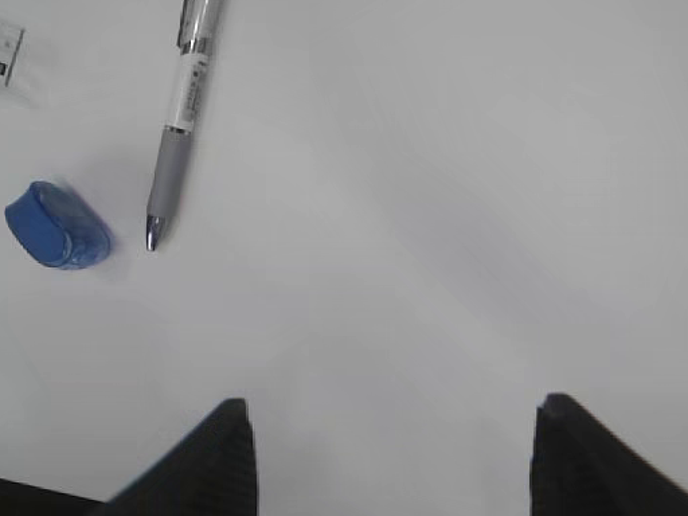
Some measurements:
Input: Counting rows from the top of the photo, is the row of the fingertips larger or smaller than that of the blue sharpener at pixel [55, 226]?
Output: Larger.
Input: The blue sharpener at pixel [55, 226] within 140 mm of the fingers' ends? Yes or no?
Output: No.
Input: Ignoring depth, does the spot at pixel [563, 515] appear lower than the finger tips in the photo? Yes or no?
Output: Yes.
